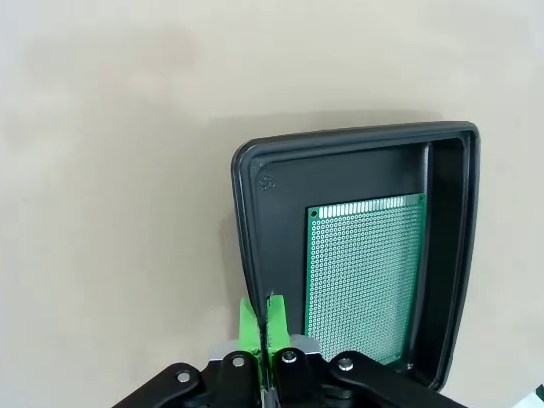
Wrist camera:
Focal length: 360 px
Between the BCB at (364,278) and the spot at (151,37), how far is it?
About 15.2 centimeters
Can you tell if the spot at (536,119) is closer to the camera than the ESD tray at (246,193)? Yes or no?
No
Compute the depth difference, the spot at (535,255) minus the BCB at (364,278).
About 7.7 centimeters
